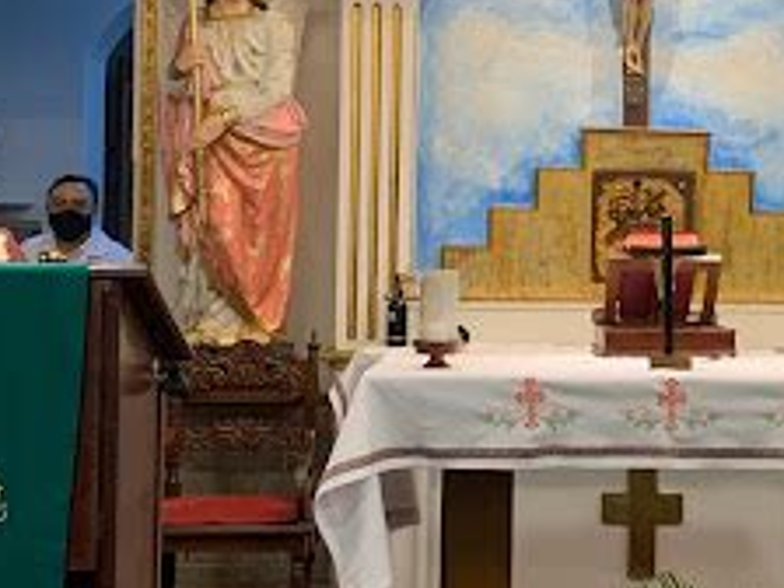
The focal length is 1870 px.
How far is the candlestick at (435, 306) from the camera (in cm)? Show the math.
Edges: (437, 268), (437, 344)
Actual span ≈ 19.7 cm
Span in pixels = 344 - 268 = 76 px
Distance = focal length · actual span / span in pixels = 1870 · 19.7 / 76 = 484.7 cm
